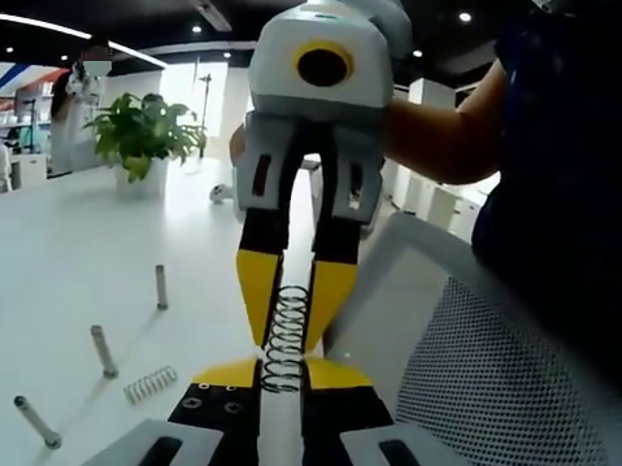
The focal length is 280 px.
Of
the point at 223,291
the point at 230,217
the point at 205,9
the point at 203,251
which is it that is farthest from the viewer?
the point at 205,9

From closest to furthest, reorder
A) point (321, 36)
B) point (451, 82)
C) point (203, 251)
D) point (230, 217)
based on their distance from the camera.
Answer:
point (321, 36), point (203, 251), point (230, 217), point (451, 82)

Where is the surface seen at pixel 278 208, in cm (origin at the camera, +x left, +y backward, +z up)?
(1.6, -13.9, 1.3)

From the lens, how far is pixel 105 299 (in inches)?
10.86

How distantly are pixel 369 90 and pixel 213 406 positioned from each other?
0.15 metres

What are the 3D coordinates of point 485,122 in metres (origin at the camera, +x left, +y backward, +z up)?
(-0.222, -0.276, 0.136)

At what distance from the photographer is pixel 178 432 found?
0.05 m

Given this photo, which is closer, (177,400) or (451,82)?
(177,400)

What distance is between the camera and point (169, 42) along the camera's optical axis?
372.2 centimetres

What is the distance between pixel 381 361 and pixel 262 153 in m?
0.21

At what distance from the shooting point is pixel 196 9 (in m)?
2.81

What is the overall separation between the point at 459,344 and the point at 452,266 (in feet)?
0.25

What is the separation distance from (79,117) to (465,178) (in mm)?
1593

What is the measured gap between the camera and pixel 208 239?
52.2 centimetres

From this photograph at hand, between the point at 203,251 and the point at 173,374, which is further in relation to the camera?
the point at 203,251

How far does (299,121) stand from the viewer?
0.499 ft

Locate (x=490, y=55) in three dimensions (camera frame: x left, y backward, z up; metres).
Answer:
(-2.791, -2.840, 2.643)

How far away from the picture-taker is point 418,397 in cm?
18.2

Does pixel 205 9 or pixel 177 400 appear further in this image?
pixel 205 9

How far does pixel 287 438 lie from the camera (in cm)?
17.4

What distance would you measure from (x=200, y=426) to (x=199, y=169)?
151.3 cm

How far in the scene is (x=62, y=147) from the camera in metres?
0.93

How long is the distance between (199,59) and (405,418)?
577.0 cm
